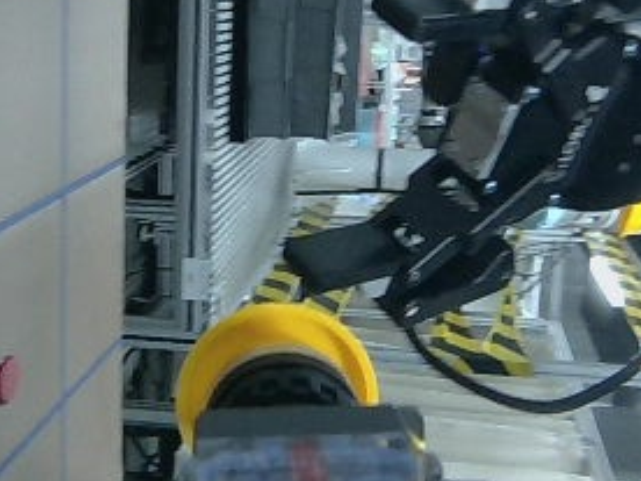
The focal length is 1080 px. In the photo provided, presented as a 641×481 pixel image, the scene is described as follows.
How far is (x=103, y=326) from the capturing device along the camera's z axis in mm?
1366

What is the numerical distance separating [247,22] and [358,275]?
1892 millimetres

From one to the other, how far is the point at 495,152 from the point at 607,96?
0.156 feet

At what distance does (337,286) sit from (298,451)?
0.662 ft

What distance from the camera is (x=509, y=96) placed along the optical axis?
358mm

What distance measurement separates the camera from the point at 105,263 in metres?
1.36

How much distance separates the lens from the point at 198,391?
0.654 ft

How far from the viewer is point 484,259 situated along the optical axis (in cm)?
39.0

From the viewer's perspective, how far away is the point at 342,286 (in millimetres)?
363

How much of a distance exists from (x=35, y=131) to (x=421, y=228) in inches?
30.46

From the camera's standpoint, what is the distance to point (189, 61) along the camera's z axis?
195.3 centimetres

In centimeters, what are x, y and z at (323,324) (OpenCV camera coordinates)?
(0.1, 1.6, 20.5)

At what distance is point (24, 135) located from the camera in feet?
3.42

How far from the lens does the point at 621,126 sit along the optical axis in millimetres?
386

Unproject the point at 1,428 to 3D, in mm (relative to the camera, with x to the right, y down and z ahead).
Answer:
(-310, 183, 1040)

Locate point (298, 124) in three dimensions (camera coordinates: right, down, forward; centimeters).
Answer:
(-4.5, -23.8, 220.2)
